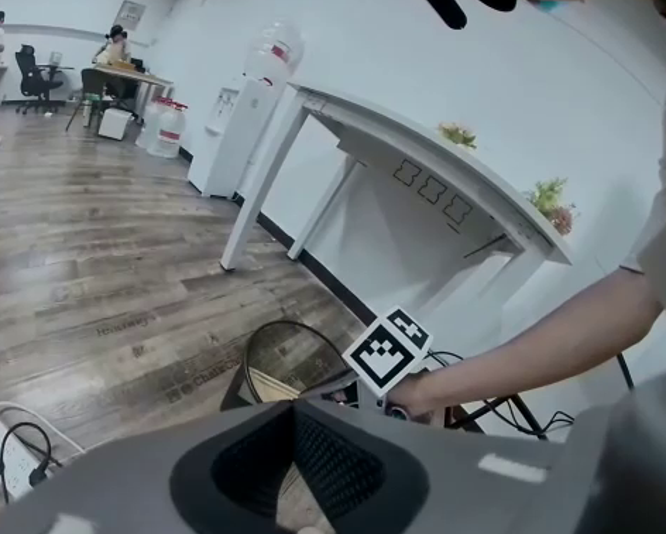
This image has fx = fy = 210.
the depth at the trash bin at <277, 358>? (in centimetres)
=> 65.0 cm
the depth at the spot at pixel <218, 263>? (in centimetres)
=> 85.6 cm
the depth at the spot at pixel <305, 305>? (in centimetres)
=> 100.0 cm
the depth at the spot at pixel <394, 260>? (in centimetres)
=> 111.2 cm
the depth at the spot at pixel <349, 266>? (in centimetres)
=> 122.4 cm
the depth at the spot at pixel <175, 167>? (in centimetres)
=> 151.8 cm
